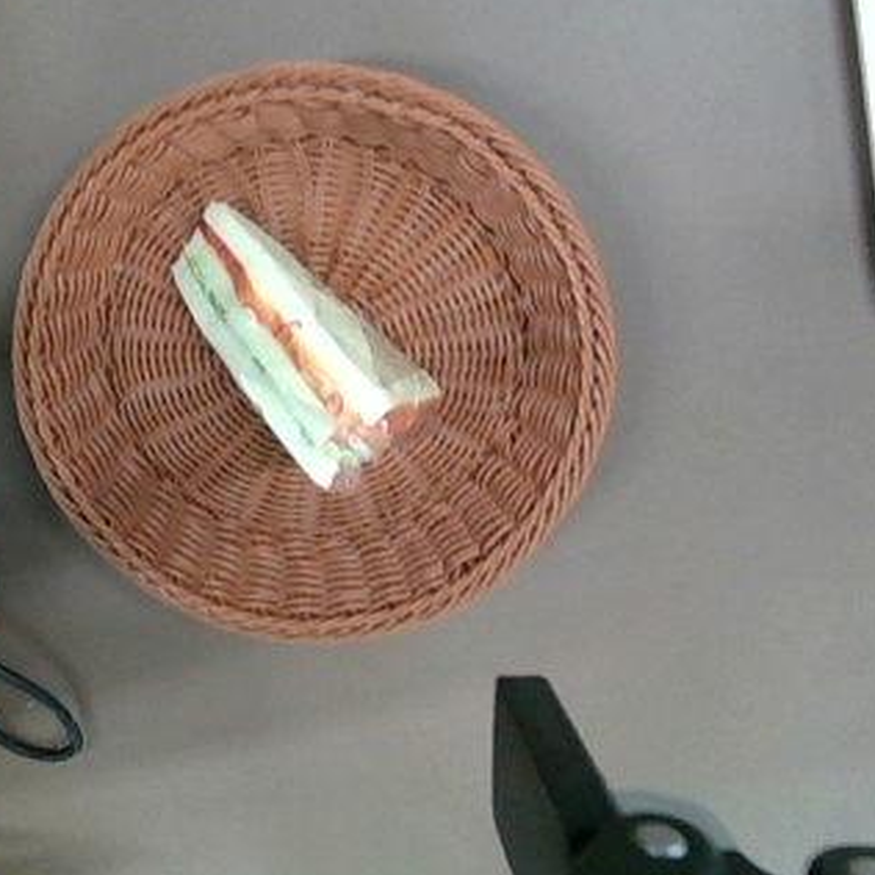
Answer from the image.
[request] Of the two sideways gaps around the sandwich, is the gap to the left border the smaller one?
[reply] yes
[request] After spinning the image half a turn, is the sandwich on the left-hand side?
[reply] no
